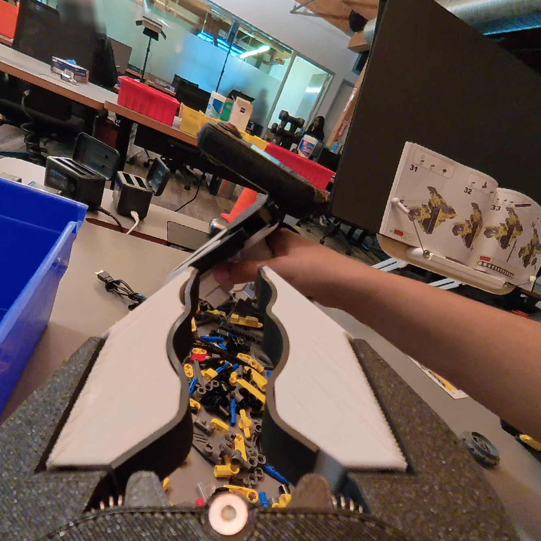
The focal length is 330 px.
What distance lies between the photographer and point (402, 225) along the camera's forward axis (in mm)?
491

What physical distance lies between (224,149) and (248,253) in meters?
0.096

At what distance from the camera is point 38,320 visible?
0.188 metres

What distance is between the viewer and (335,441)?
0.215 feet

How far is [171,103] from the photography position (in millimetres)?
1526

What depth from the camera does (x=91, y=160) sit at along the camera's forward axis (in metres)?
0.494

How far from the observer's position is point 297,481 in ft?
0.229

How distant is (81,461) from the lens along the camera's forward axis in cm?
5.6

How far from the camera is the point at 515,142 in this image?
0.561 metres

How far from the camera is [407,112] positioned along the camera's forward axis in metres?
0.480

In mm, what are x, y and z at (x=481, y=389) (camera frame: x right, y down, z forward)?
(171, 99, 281)

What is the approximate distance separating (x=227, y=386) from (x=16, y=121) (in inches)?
97.95

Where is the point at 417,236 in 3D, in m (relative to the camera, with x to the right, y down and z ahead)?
(0.205, -0.045, 0.502)

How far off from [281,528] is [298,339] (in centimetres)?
5.3

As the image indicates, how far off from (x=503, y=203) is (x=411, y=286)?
0.365 metres

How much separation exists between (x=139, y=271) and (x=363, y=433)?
0.367 m

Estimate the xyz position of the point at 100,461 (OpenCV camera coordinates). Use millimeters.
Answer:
(-33, 37, 56)
